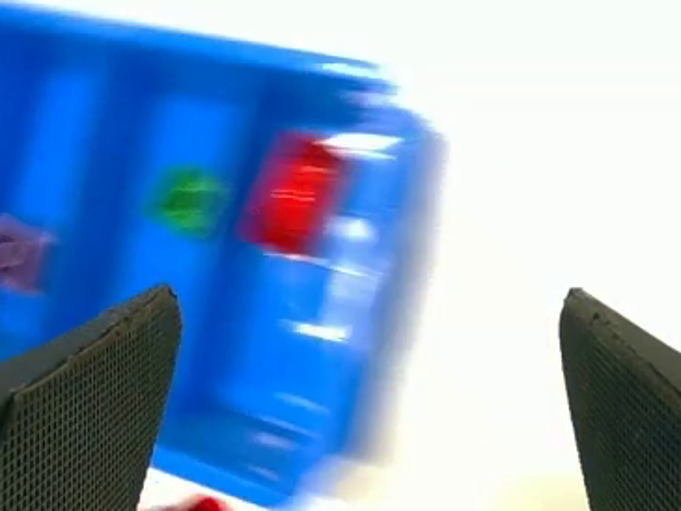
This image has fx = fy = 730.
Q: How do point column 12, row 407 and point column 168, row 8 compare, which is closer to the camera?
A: Point column 12, row 407
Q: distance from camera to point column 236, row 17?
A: 17.0 inches
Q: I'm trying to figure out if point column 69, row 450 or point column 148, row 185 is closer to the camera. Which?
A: Point column 69, row 450
